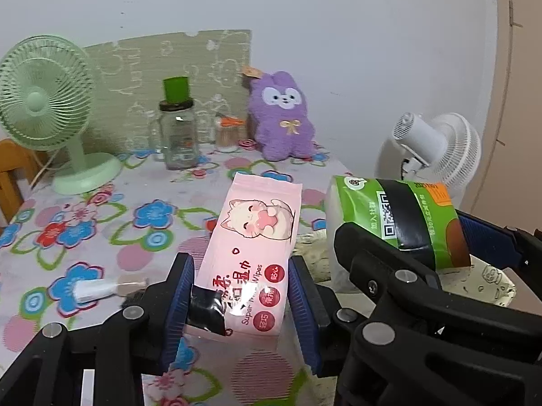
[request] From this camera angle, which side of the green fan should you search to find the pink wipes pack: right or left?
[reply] Right.
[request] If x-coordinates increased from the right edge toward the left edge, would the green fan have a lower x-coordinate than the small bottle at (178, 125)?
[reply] No.
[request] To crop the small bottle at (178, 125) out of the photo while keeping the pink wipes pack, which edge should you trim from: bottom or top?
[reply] Top.
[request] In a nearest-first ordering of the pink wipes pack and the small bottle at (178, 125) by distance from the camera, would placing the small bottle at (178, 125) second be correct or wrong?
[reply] Correct.
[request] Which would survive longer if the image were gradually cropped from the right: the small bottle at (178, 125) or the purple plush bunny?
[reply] The small bottle.
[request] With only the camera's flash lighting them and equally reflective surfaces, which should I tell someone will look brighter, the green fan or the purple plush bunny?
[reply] The green fan.
